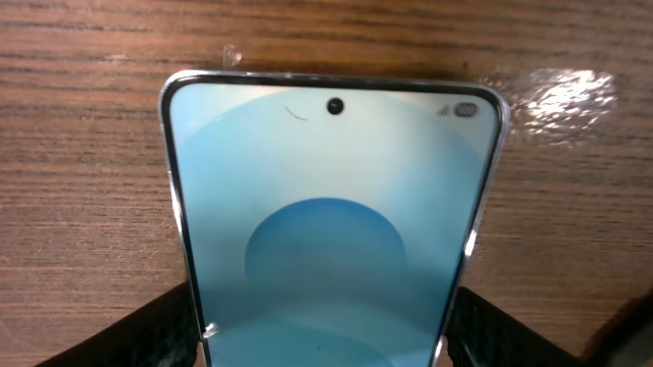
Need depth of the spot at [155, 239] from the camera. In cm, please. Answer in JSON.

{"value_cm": 8.7}

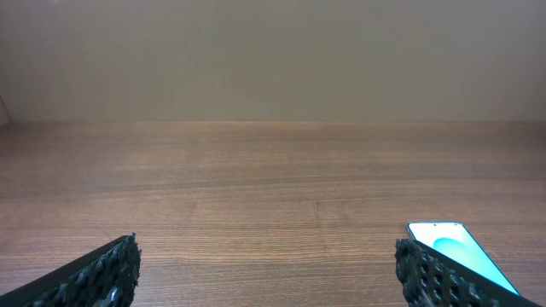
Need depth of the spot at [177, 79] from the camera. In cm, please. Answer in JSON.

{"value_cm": 57.4}

